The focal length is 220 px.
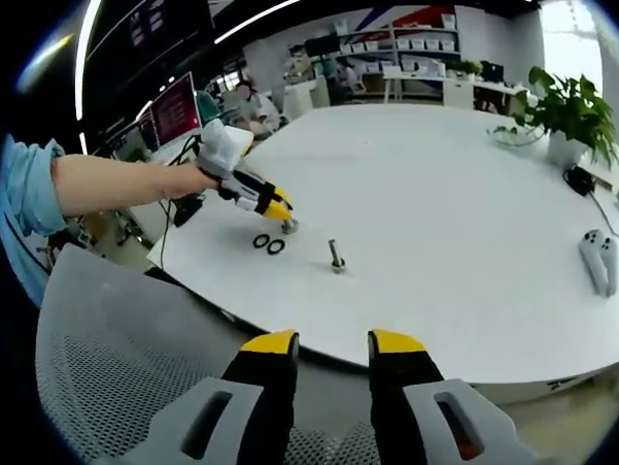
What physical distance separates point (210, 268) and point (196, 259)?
0.066 meters

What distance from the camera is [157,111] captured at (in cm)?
69.7

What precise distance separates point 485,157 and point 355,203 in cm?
42.6

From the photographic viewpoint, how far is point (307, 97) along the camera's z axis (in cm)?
331.1

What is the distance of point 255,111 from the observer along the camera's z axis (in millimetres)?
2184

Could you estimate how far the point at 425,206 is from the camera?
0.362m

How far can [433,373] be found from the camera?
6.1 cm

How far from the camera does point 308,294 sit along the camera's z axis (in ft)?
0.993

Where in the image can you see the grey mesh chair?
[111, 380]

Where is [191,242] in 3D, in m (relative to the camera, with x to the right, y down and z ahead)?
(-0.300, 0.025, 0.493)

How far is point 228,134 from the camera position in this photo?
272 millimetres

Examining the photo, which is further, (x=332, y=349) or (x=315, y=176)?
(x=315, y=176)

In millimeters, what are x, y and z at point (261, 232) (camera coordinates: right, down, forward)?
(-98, 0, 436)

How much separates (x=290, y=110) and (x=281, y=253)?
3.335 meters

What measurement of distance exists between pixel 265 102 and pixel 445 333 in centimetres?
261.6

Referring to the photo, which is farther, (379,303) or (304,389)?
(379,303)

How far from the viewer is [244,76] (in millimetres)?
4508

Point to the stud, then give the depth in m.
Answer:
(288, 226), 0.412 m

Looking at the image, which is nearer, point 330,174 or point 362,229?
point 362,229
